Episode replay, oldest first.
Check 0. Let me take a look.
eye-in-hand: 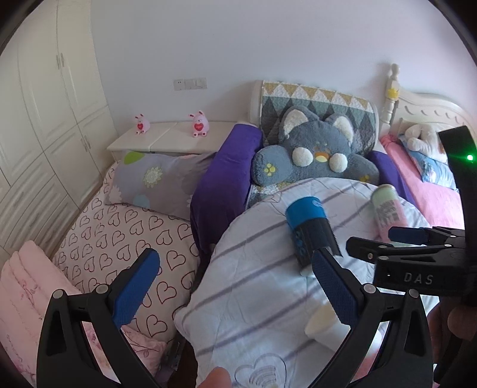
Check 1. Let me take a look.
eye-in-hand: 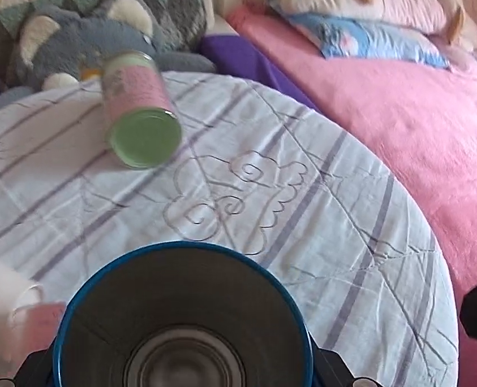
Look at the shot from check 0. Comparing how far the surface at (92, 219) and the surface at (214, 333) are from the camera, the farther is the surface at (92, 219).
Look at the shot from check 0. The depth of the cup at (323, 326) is 15.2 centimeters.
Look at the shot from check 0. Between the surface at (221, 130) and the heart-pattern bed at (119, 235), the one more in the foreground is the heart-pattern bed at (119, 235).
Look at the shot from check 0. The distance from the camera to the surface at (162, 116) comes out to 132.5 centimeters.
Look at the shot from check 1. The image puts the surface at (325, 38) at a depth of 96.5 centimeters.
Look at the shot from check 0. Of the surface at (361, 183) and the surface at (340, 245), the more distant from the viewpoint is the surface at (361, 183).
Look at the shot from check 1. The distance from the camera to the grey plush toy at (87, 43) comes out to 78.3 centimeters.
